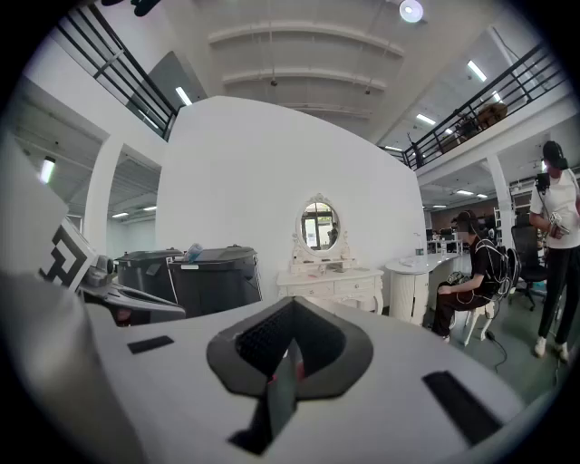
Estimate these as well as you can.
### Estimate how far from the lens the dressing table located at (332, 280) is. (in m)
About 1.095 metres.

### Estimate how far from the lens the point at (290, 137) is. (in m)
About 1.618 metres.

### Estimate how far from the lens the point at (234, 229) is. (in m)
About 1.487 metres.

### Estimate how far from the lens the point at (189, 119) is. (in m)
About 1.625 metres.

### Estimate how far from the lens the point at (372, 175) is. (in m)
About 1.642 metres.

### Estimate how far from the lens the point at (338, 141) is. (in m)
About 1.660 metres.

